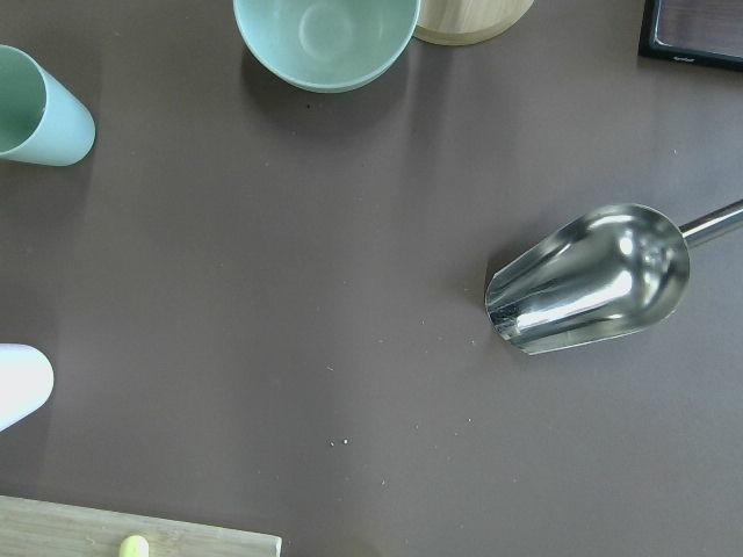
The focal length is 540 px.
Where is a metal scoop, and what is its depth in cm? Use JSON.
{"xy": [592, 279], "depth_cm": 40.4}
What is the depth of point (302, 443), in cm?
43.6
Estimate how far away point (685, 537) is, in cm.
43.1
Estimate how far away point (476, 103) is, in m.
0.438
